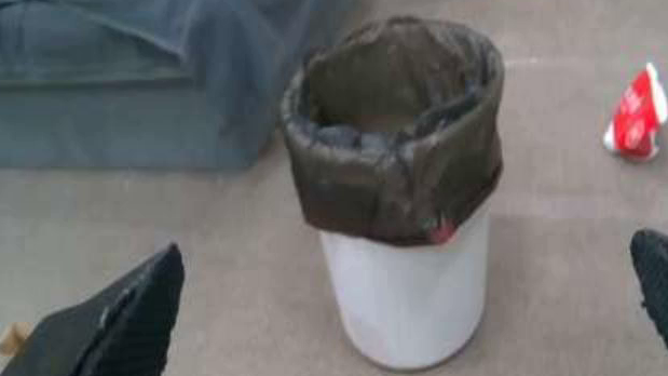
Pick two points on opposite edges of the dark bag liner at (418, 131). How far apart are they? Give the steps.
True span ≈ 23.1 cm
Opposite edges: (284, 130), (497, 132)
Span in pixels = √((497 - 284)² + (132 - 130)²) = 213 px
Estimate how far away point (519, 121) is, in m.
1.01
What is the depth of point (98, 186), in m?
1.15
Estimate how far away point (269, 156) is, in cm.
110.0
